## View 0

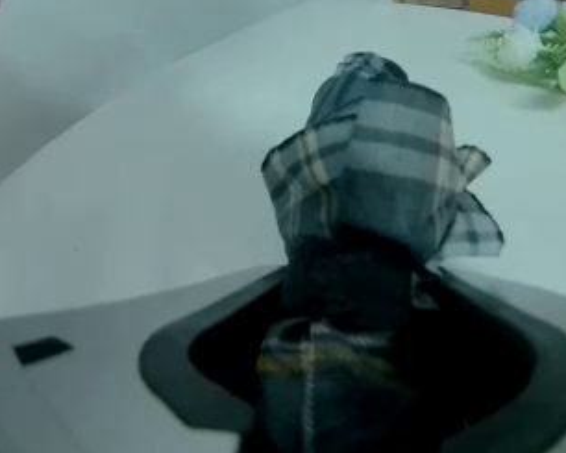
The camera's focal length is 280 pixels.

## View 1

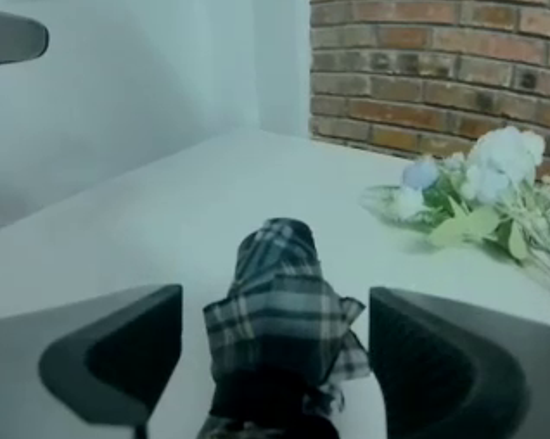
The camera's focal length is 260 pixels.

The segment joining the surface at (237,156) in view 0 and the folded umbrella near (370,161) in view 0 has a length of 13 centimeters.
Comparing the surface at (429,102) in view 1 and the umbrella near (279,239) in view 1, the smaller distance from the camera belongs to the umbrella near (279,239) in view 1.
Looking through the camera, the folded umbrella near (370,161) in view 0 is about 8 centimeters away.
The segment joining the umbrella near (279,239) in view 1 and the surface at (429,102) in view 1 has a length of 54 centimeters.
